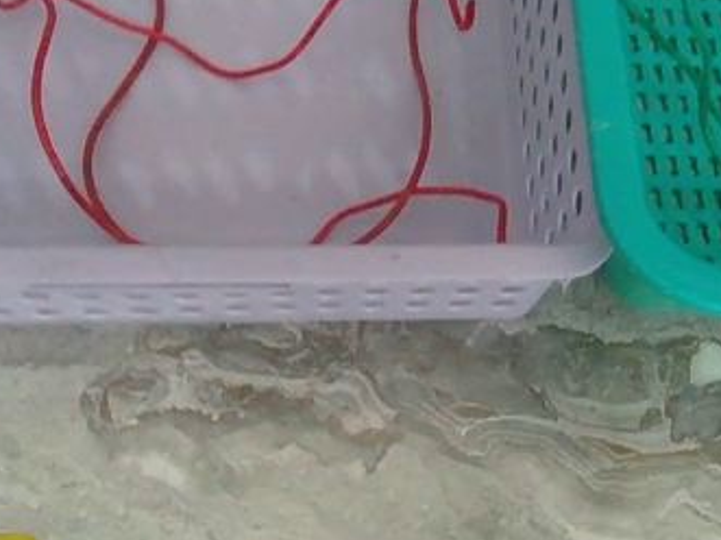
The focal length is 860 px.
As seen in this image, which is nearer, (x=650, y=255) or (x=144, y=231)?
(x=650, y=255)

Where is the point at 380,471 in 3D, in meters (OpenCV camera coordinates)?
(0.007, 0.069, 0.294)

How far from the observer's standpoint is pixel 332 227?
322 millimetres

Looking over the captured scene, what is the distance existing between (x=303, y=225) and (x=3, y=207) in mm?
107

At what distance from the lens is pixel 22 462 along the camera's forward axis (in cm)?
29.3

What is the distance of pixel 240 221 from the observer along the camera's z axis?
324 mm

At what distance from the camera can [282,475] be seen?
0.959 ft

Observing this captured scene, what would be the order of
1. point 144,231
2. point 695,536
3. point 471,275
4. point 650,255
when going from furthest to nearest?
point 144,231 > point 695,536 > point 471,275 > point 650,255

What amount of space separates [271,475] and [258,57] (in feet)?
0.54

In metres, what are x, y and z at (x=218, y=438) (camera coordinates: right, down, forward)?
(-0.047, 0.057, 0.297)

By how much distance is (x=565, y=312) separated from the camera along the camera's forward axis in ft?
1.04

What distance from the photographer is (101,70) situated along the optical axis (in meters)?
0.34

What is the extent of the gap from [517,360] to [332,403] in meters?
0.07

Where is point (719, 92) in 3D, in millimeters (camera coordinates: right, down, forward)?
(154, -77, 352)

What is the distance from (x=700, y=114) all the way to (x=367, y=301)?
17.1 centimetres

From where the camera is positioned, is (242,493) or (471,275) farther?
(242,493)

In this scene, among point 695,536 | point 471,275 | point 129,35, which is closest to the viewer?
point 471,275

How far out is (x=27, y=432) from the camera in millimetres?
296

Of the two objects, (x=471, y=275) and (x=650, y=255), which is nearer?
(x=650, y=255)

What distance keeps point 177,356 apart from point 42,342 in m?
0.05

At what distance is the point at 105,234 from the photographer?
1.051 feet

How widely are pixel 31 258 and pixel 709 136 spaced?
10.28 inches

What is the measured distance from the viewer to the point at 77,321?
299 mm
